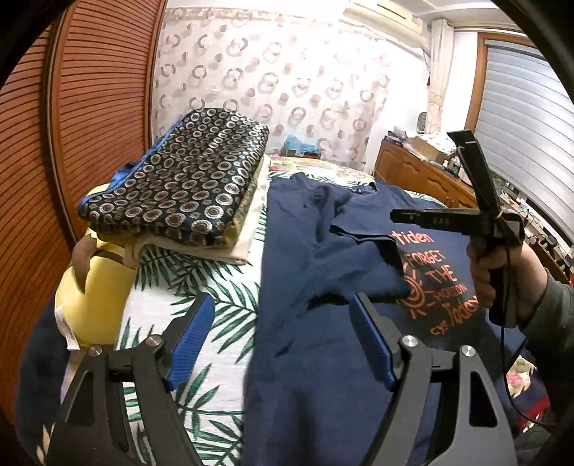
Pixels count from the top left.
Of the spot at pixel (103, 192) and the spot at pixel (309, 82), the one farther from the camera is the spot at pixel (309, 82).
Measured from the camera, the farther of the spot at pixel (317, 80) and the spot at pixel (368, 180) is the spot at pixel (317, 80).
The spot at pixel (179, 91) is at a depth of 148cm.
